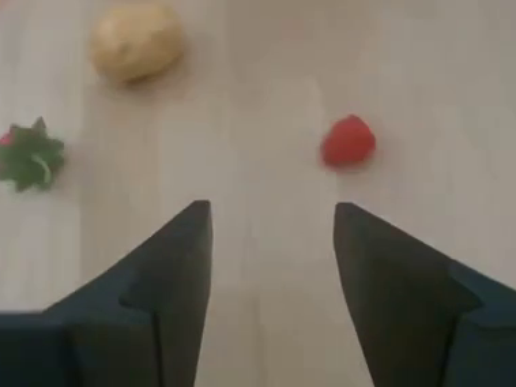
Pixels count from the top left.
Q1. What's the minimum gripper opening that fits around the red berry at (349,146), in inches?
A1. 1.1 in

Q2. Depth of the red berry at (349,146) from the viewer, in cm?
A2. 21.5 cm

